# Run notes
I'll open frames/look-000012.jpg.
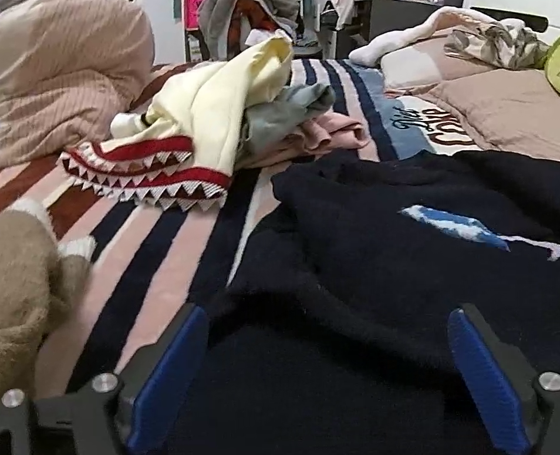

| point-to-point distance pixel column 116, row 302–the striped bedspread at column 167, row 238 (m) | 0.095 |
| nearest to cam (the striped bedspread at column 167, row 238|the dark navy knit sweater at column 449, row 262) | dark navy knit sweater |
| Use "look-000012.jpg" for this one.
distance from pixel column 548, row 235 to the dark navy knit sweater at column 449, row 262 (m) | 0.156 |
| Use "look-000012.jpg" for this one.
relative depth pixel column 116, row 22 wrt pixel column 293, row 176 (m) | 0.272 |
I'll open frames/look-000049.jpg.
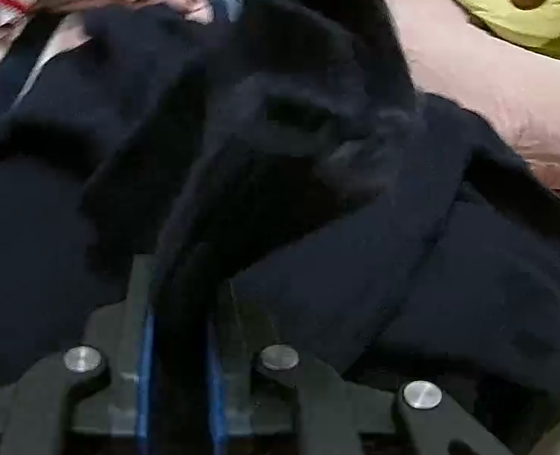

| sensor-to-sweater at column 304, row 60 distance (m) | 0.087 |
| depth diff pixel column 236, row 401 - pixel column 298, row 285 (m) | -0.139 |
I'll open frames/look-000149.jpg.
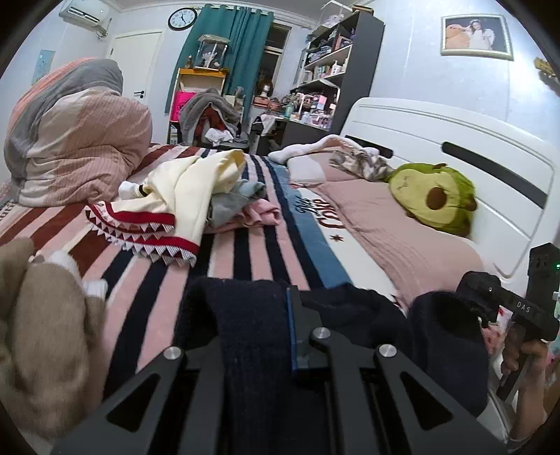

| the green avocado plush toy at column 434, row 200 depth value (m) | 0.565 |
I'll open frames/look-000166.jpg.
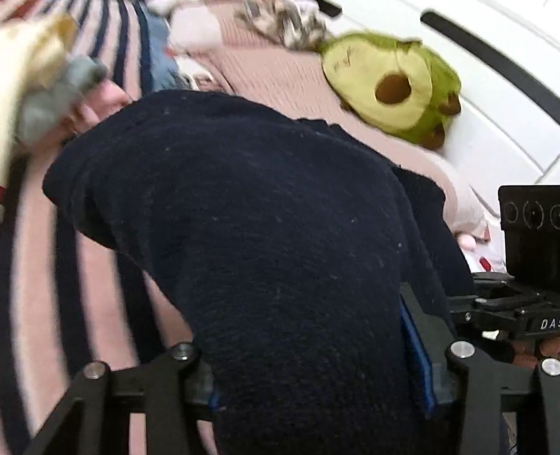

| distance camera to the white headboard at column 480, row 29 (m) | 0.563 |
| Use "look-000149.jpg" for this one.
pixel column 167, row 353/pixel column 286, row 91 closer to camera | pixel column 167, row 353 |
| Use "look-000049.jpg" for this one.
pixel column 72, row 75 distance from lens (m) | 0.253 |
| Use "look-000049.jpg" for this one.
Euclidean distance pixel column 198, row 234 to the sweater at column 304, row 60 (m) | 0.039 |
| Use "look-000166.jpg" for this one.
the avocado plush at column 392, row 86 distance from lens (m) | 0.610 |
